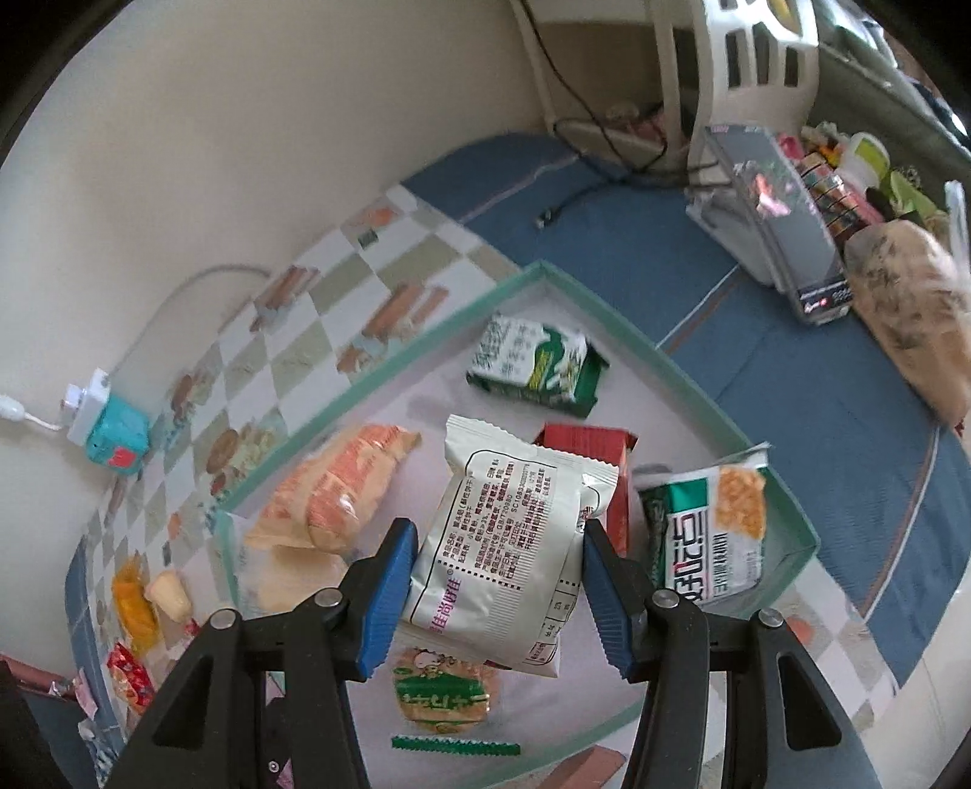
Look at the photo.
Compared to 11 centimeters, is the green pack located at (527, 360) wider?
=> No.
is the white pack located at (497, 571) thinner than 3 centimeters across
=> No.
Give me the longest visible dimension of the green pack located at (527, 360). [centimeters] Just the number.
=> 7.0
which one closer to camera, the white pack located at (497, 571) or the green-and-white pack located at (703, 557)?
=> white pack
